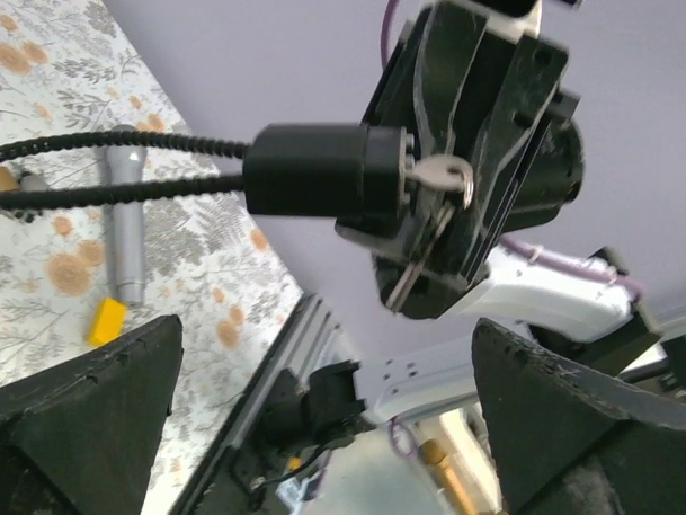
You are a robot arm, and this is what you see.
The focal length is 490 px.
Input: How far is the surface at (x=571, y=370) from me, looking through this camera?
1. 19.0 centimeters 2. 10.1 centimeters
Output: 2
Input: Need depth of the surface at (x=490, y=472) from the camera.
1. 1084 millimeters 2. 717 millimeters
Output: 1
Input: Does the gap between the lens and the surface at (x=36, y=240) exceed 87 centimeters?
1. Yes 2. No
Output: 2
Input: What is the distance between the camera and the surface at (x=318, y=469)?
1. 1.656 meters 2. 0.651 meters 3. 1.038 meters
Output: 2
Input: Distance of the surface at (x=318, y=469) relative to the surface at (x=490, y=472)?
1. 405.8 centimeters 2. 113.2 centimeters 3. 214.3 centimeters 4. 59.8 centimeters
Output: 4
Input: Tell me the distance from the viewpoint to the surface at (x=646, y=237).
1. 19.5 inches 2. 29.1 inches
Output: 2
